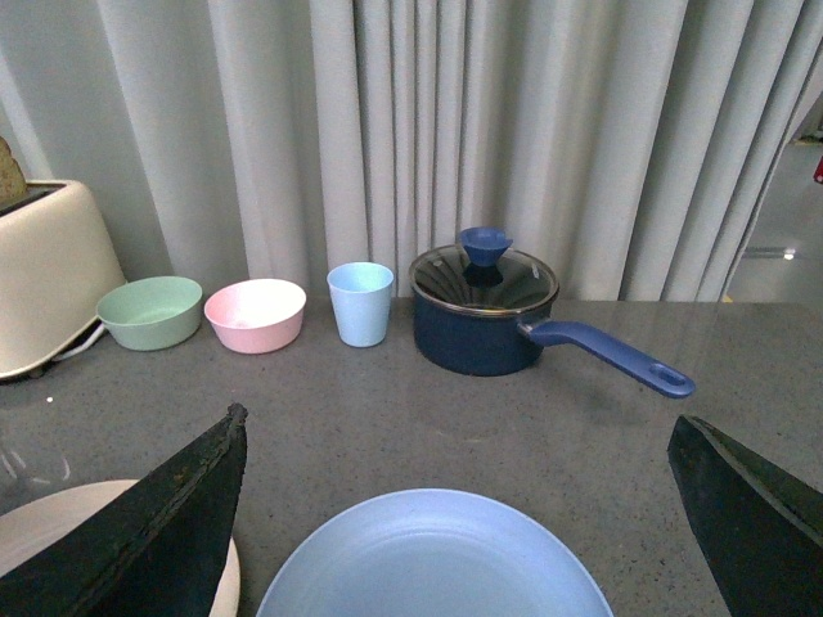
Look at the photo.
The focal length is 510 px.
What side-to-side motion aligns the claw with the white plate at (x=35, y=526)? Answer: Left 28.4 centimetres
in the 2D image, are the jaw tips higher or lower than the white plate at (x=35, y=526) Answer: Higher
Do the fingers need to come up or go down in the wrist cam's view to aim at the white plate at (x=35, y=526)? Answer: Down
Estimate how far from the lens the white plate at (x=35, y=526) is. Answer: 37.1 centimetres
